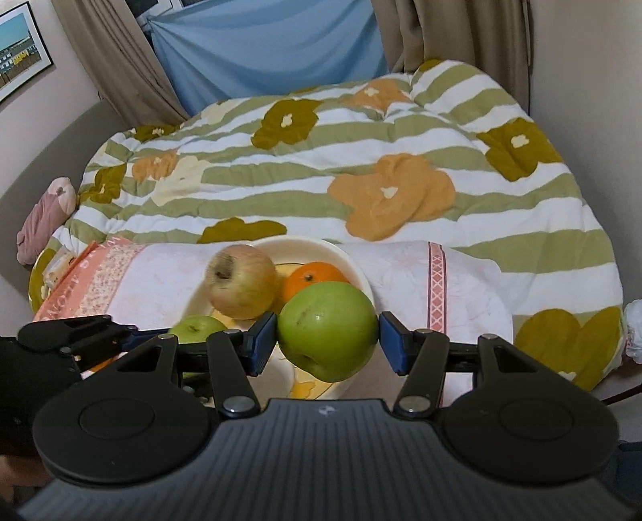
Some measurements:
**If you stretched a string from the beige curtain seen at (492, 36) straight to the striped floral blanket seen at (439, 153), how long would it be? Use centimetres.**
77.4 cm.

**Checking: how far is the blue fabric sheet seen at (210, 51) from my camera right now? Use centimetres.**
122.5 cm.

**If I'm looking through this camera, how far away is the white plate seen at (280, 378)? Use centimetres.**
24.5 cm.

